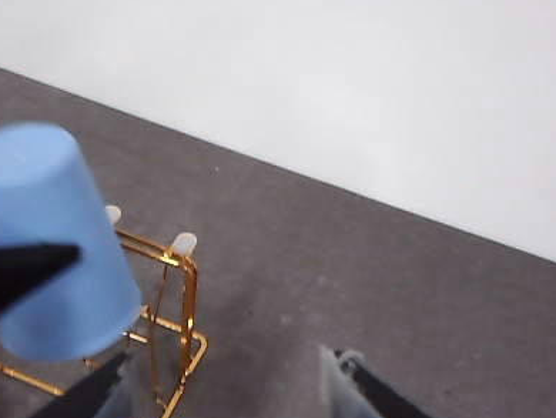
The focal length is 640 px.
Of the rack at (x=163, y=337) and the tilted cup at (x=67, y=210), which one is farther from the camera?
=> Looks like the rack.
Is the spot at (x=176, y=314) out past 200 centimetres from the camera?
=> no
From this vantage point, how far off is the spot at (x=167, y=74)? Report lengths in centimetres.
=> The camera is 92 centimetres from the spot at (x=167, y=74).
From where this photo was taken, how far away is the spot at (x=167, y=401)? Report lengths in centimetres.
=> About 60 centimetres from the camera.
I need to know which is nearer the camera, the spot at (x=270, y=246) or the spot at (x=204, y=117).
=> That's the spot at (x=270, y=246).
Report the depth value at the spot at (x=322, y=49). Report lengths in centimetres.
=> Looks like 82 centimetres.
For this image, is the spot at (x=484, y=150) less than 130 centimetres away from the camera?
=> yes
